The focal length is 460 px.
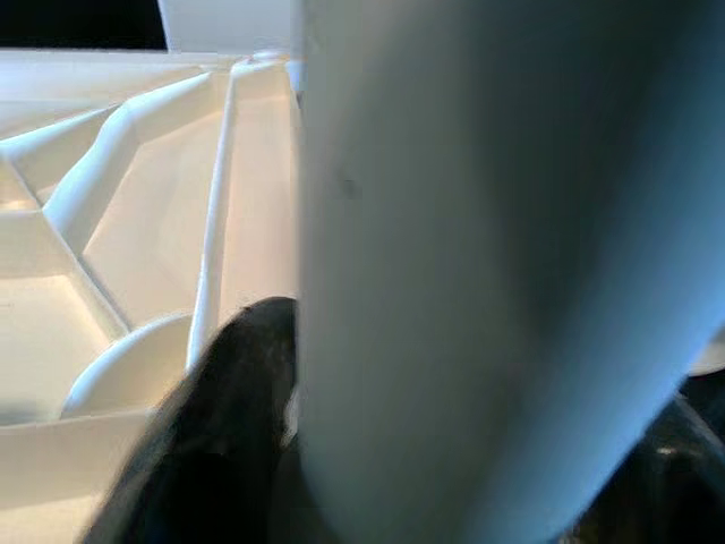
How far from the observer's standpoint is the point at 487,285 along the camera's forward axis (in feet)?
0.161

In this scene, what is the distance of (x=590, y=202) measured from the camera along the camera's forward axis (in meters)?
0.044

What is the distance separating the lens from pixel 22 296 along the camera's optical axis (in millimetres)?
143

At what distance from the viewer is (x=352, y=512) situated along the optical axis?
2.39 inches

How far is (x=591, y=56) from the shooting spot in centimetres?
4.0

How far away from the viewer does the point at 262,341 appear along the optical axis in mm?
71

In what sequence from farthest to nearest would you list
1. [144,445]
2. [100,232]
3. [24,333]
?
[100,232] > [24,333] > [144,445]

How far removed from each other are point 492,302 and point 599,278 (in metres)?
0.011

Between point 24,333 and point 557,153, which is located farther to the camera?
point 24,333

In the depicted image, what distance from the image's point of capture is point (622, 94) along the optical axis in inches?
1.63

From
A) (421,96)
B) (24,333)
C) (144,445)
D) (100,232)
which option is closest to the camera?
(421,96)

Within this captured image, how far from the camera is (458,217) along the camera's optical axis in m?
0.046

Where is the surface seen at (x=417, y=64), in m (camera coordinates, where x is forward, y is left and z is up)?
(0.037, -0.004, 0.016)

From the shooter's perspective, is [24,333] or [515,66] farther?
[24,333]

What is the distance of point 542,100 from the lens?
42mm

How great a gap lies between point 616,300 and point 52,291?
6.31 inches

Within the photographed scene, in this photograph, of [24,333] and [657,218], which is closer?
[657,218]

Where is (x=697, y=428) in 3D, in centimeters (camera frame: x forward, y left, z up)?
(6.1, -4.5, -2.2)

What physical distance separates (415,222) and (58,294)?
14.3 centimetres

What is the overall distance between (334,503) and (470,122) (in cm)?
5.2

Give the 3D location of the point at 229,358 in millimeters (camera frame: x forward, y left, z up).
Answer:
(67, 20, -13)
